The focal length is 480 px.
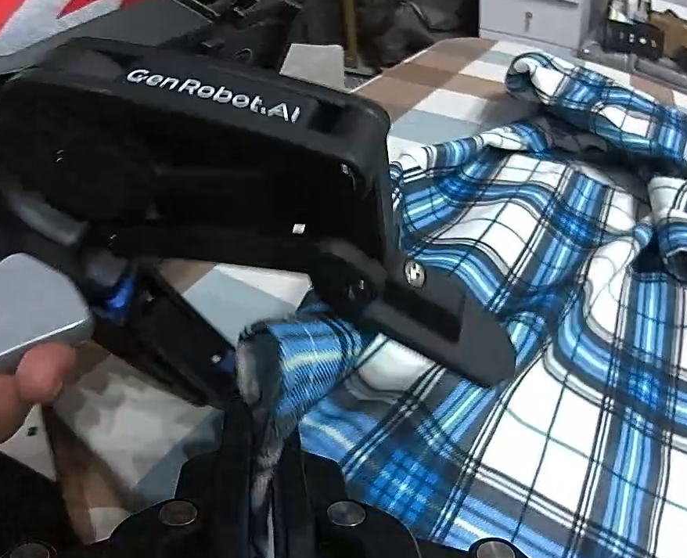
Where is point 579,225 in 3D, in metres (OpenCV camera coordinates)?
(0.142, -0.032, 0.263)

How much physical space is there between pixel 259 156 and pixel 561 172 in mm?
278

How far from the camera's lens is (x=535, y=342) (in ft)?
0.66

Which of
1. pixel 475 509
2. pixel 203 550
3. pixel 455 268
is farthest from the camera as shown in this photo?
pixel 455 268

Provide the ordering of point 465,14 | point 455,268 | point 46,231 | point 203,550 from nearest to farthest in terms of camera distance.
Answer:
point 203,550 → point 46,231 → point 455,268 → point 465,14

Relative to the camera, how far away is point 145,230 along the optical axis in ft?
0.31

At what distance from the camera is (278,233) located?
0.304 feet

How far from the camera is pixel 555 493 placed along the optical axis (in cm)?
15.4

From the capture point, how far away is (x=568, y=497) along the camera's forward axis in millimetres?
153

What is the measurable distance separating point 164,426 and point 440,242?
0.536ft

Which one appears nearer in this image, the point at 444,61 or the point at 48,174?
the point at 48,174

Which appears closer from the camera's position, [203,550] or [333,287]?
[203,550]

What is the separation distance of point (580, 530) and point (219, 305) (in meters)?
0.20

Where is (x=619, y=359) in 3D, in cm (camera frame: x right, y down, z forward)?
(13.1, 3.6, 19.8)

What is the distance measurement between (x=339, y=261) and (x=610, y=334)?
0.18 m

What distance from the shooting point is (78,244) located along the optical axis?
9.3 centimetres

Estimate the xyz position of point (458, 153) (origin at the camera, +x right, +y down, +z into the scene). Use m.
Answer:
(0.077, -0.082, 0.305)

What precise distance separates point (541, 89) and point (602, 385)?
242mm

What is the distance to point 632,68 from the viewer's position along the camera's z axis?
98.7 cm

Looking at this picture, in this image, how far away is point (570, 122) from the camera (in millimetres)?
337

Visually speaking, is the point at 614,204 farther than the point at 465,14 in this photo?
No

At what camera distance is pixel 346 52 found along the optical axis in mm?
1771

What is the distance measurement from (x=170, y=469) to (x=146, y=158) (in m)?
0.14
